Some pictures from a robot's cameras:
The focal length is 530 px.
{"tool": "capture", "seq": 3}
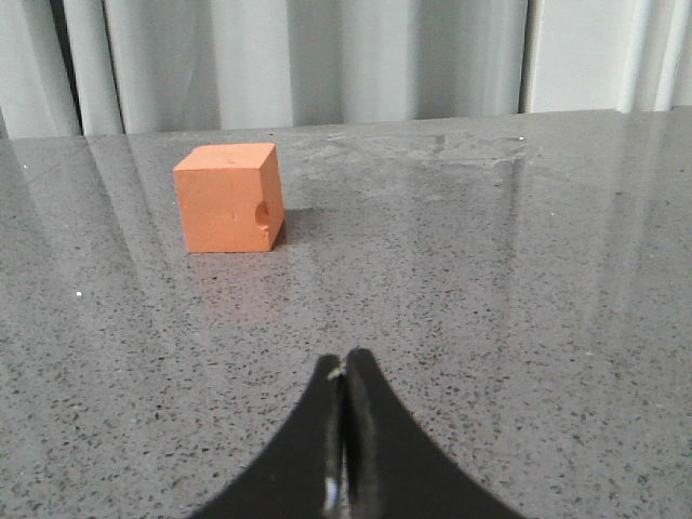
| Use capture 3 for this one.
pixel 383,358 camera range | 0.260 m |
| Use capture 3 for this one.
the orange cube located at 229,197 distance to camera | 0.360 m |
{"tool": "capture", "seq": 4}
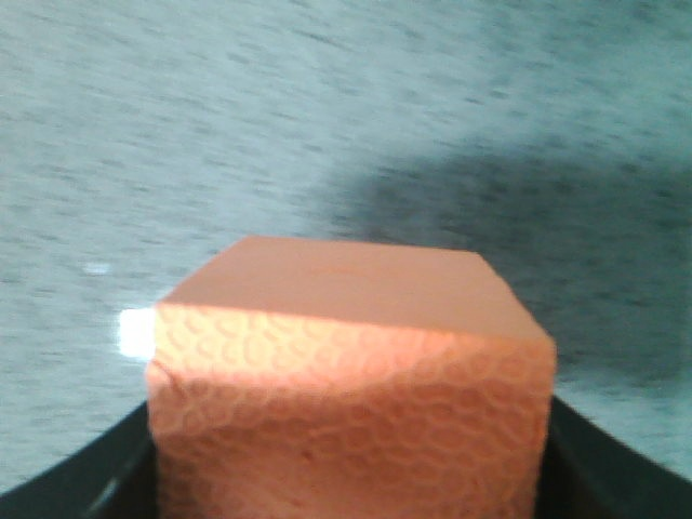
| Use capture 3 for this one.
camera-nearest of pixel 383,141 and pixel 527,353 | pixel 527,353 |
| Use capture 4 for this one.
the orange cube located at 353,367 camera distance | 0.080 m |
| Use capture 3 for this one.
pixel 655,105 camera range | 0.675 m |
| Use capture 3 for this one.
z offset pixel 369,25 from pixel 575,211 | 0.252 m |
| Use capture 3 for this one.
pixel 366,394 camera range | 0.092 m |
